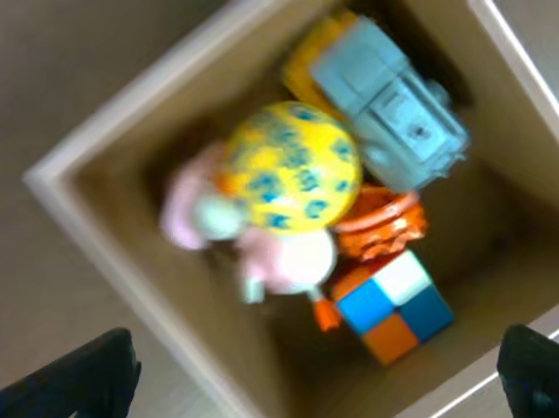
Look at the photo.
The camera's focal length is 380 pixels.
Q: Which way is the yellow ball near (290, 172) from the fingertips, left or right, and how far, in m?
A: left 0.014
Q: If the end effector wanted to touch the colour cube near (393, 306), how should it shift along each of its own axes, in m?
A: right 0.039, down 0.069, forward 0.098
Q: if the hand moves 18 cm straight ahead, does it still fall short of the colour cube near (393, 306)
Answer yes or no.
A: No
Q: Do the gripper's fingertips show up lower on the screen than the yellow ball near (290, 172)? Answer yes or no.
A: Yes
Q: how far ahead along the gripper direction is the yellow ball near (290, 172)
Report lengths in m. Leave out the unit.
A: 0.091
